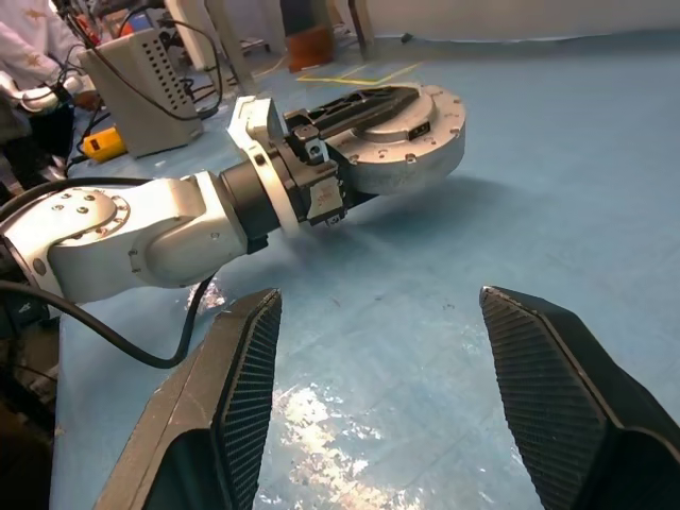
Estimate how far from the lens the lid at x=409, y=107 is. Use centimetres. Tell me briefly.
=> That's 25.5 centimetres.
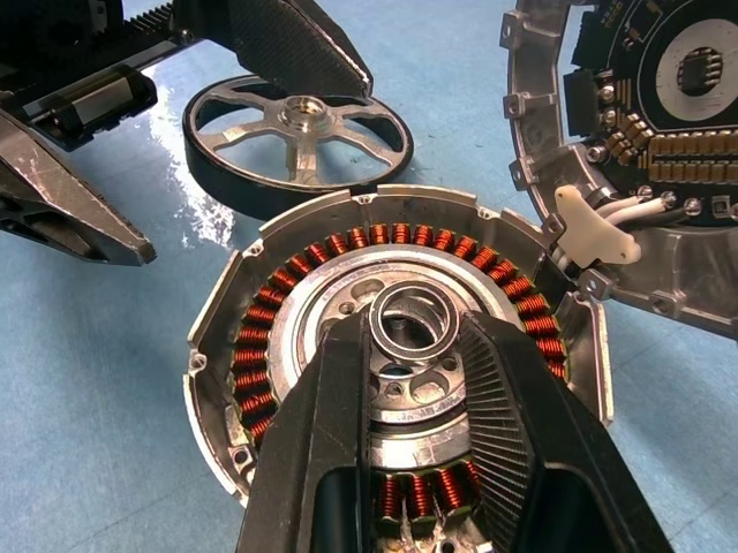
Estimate how far from the lens the spoked rotor at x=299, y=121 is. Use centimetres. Tell me briefly.
=> That's 16.7 centimetres.
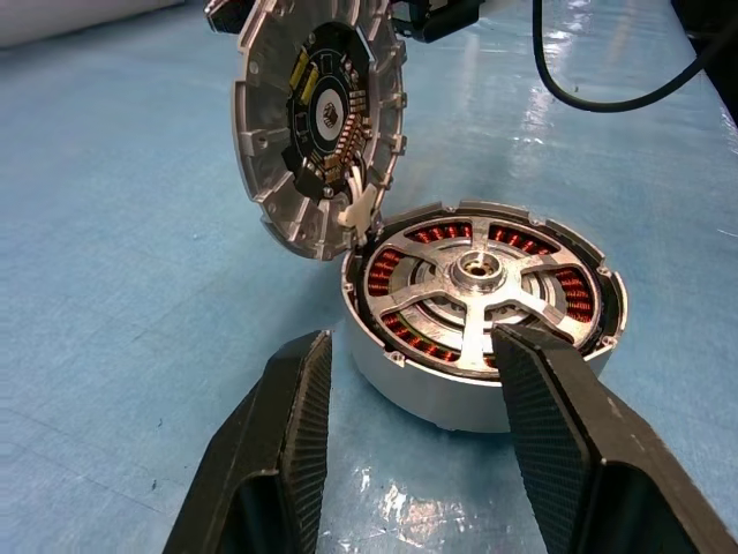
Estimate how far from the lens the spoked rotor at x=479, y=290 is. Use centimetres. Tell me briefly.
=> That's 15.3 centimetres.
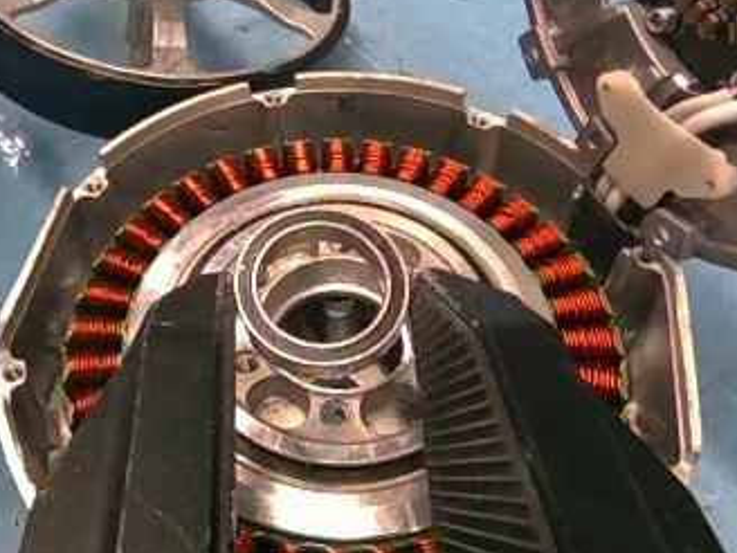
Estimate how far from the lens point x=652, y=52 is. Use centimetres. Tell me briefly.
=> That's 13.1 centimetres.
